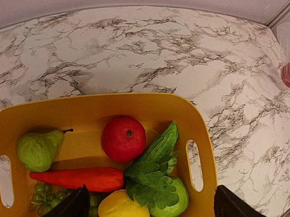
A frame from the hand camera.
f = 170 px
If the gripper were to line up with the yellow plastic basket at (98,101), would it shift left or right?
left
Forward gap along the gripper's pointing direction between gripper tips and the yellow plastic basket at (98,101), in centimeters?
13.2
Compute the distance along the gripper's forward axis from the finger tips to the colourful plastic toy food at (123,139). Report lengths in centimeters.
13.3
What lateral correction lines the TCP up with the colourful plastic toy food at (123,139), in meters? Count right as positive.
-0.039
